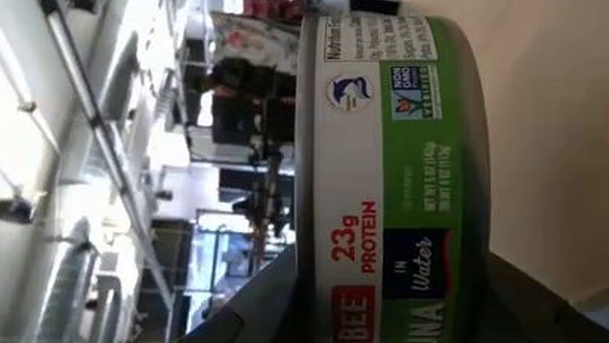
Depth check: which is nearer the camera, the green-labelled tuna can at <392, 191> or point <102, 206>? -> the green-labelled tuna can at <392, 191>
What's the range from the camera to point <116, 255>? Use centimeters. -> roughly 452.5 centimeters
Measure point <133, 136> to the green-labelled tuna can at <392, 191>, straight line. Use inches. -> roughly 185.9 inches
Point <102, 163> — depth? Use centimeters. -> roughly 425.1 centimeters
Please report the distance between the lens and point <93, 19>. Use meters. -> roughly 4.241 meters
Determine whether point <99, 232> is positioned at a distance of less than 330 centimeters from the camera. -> no
